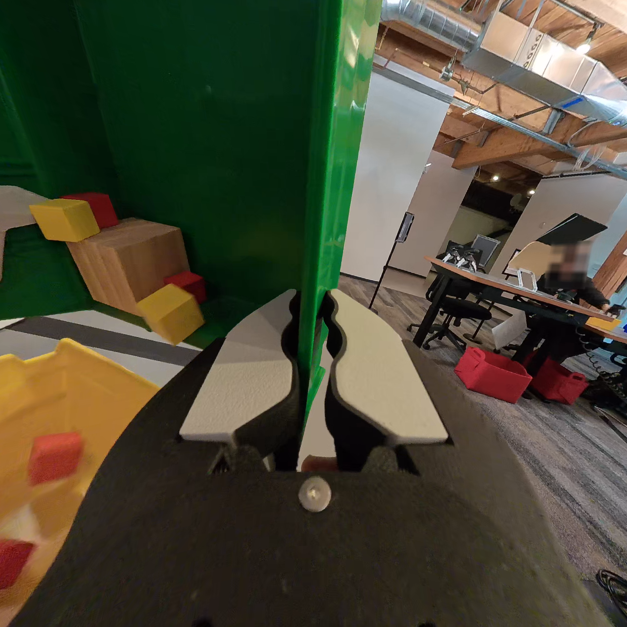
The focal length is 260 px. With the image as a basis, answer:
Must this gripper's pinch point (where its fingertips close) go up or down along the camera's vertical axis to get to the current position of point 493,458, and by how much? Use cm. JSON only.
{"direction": "down", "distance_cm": 4.3}

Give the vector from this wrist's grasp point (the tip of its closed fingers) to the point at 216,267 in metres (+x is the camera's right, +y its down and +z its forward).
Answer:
(-0.074, -0.025, 0.054)

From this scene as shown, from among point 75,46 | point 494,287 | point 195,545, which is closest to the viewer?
point 195,545

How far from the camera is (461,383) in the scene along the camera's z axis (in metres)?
2.198

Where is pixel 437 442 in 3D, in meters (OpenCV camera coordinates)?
(0.029, 0.031, 0.062)

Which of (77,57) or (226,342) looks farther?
(77,57)

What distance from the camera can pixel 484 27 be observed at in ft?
7.556

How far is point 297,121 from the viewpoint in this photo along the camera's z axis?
13.9cm

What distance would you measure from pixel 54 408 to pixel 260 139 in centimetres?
28.0

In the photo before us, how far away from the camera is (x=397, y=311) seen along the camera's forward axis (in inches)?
145.64

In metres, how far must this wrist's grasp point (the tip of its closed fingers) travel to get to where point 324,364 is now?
0.386

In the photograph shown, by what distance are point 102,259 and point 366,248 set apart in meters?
4.744

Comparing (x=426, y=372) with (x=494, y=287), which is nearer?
(x=426, y=372)

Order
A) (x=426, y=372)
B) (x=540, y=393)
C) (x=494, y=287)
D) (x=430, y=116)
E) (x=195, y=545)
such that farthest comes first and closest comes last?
(x=430, y=116) > (x=540, y=393) > (x=494, y=287) > (x=426, y=372) > (x=195, y=545)

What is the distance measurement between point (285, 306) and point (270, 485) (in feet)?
0.229

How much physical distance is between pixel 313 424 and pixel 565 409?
3.088 metres

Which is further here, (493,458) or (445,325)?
(445,325)

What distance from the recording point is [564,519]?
122.3cm

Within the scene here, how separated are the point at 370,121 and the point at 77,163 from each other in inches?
186.84

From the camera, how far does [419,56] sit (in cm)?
309.2

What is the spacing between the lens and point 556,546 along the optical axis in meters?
0.047

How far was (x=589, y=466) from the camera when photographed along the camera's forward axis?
1.661 meters

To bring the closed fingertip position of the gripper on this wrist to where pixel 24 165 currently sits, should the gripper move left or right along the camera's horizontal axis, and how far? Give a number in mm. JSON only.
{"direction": "left", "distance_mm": 173}

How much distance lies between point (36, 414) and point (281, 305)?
258 millimetres

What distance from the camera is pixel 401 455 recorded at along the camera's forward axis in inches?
2.40

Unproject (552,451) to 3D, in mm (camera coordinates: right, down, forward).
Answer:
(1545, 889, 1699)

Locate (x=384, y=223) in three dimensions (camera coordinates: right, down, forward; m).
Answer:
(1.215, -1.539, 4.499)
